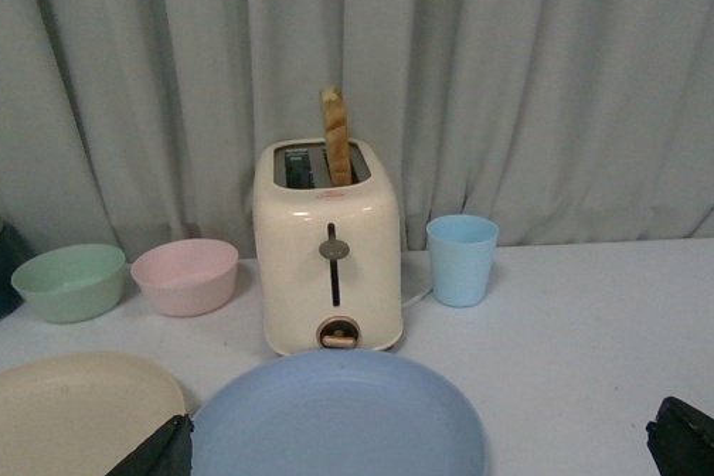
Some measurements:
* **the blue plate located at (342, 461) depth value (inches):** 17.0
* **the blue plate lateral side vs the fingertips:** left
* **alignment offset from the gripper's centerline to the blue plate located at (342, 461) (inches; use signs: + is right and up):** [-0.7, -10.2]
